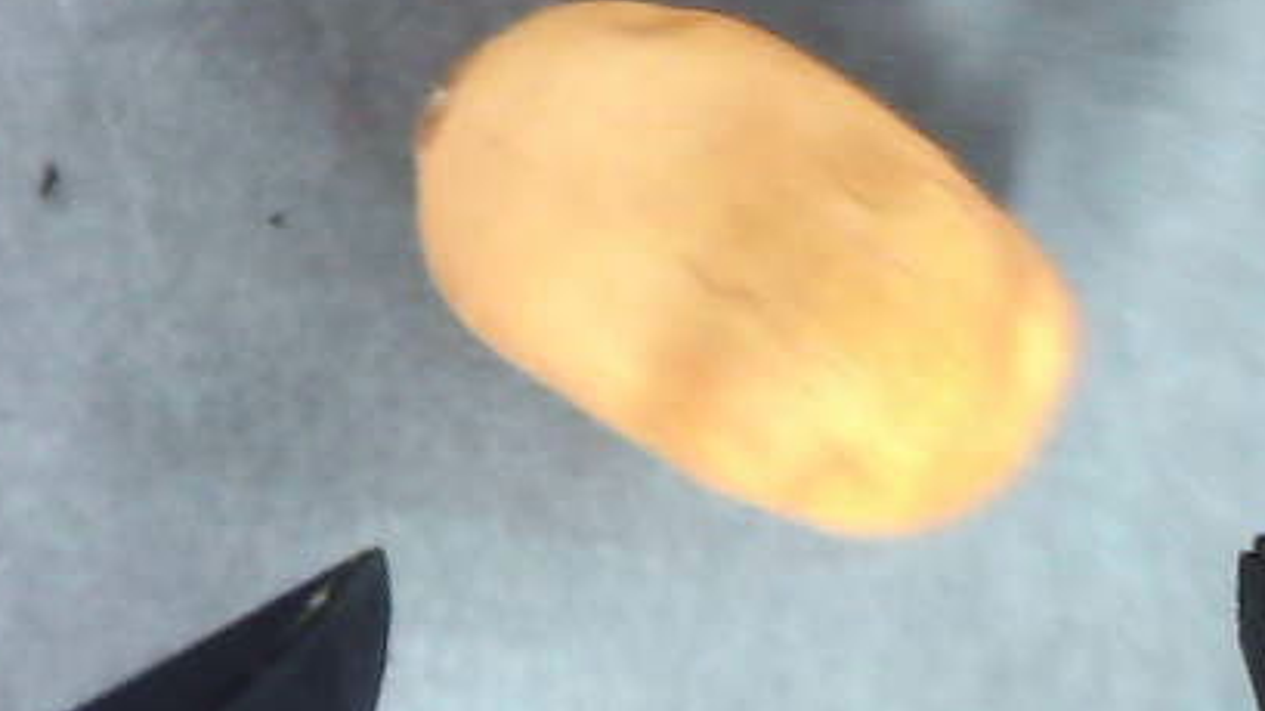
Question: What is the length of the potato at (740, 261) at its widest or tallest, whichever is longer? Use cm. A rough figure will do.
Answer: Probably 9 cm.

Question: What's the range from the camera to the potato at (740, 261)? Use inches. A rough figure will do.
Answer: Maybe 7 in.

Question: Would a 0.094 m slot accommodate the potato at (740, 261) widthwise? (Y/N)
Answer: Y

